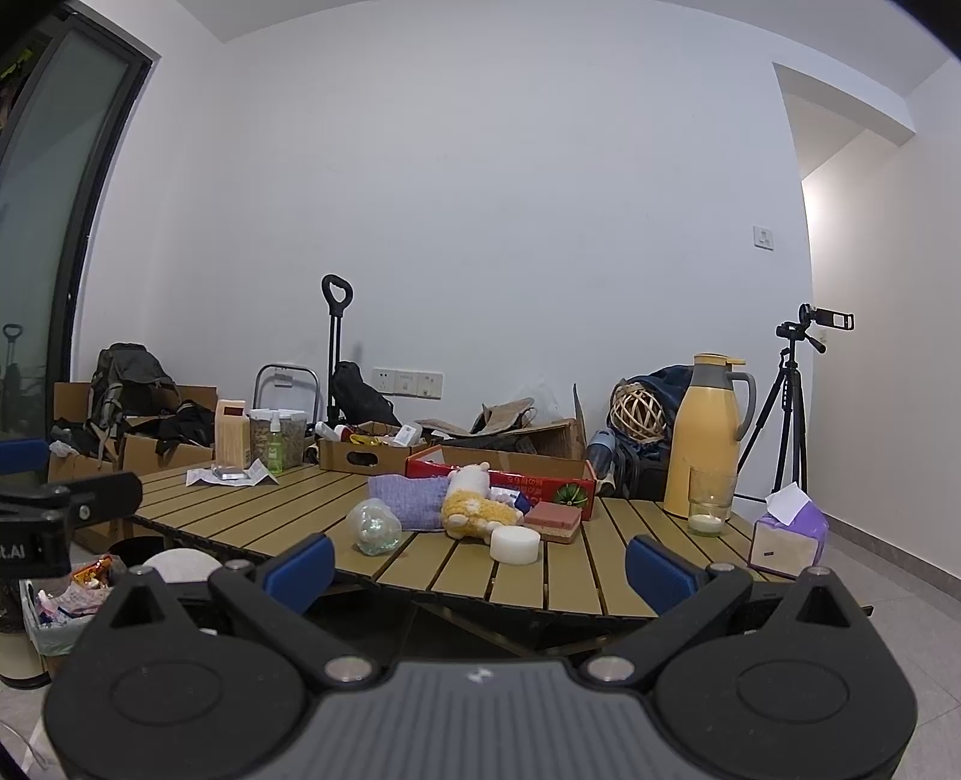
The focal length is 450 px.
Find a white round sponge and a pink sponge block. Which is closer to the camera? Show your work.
White round sponge: pixel (514, 545), depth ≈ 52.1 cm
Pink sponge block: pixel (553, 515), depth ≈ 63.6 cm
Comparison: 52.1 < 63.6
Closer to the camera: white round sponge
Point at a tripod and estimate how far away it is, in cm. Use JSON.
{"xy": [787, 408], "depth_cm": 111.2}
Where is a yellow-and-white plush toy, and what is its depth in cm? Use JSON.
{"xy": [474, 504], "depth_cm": 58.5}
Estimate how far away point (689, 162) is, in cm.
133.9
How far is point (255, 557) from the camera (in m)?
0.457
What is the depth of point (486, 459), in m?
0.969
